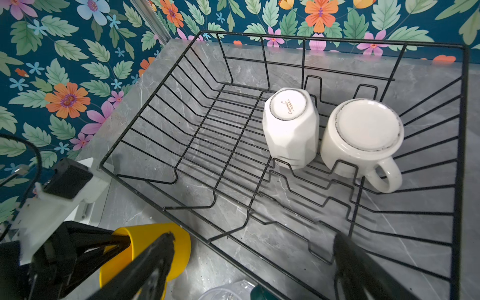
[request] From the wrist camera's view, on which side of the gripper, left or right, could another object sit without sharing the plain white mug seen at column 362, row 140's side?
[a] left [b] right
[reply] a
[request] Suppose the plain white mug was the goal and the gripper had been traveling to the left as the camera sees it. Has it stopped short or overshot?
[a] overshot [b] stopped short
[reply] a
